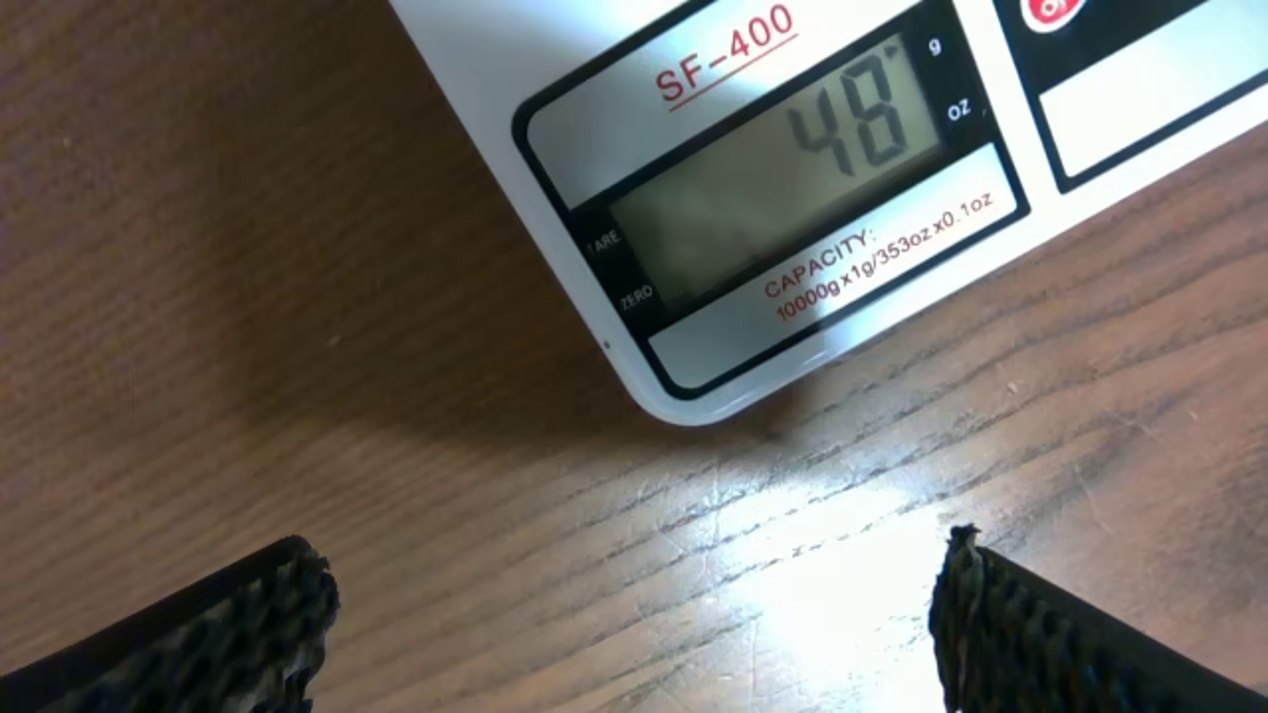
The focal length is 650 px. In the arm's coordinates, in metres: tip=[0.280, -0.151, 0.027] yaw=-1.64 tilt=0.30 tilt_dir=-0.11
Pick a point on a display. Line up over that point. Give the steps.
Display: at (843, 137)
Where the gripper would land: (628, 489)
Gap right in the picture ~ 0.033 m
Gap up in the picture ~ 0.067 m
Picture right, in the arm's axes = (cos(yaw), sin(yaw)) = (cos(-1.64), sin(-1.64)) = (-0.069, -0.998)
Picture up, in the arm's axes = (-sin(yaw), cos(yaw)) = (0.998, -0.069)
Move = gap right * picture right + gap up * picture up = 0.033 * (-0.069, -0.998) + 0.067 * (0.998, -0.069) = (0.065, -0.038) m
Target = tip + move = (0.280, -0.151) + (0.065, -0.038) = (0.345, -0.189) m
Distance to move = sqrt(0.065**2 + (-0.038)**2) = 0.075 m
Lined up already (within 0.02 m)? 0.075 >= 0.02, so no
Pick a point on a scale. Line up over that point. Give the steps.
Scale: at (777, 161)
Where the gripper would land: (628, 489)
Gap right in the picture ~ 0.024 m
Gap up in the picture ~ 0.063 m
Picture right, in the arm's axes = (cos(yaw), sin(yaw)) = (cos(-1.64), sin(-1.64)) = (-0.069, -0.998)
Picture up, in the arm's axes = (-sin(yaw), cos(yaw)) = (0.998, -0.069)
Move = gap right * picture right + gap up * picture up = 0.024 * (-0.069, -0.998) + 0.063 * (0.998, -0.069) = (0.061, -0.028) m
Target = tip + move = (0.280, -0.151) + (0.061, -0.028) = (0.341, -0.179) m
Distance to move = sqrt(0.061**2 + (-0.028)**2) = 0.067 m
Lined up already (within 0.02 m)? 0.067 >= 0.02, so no
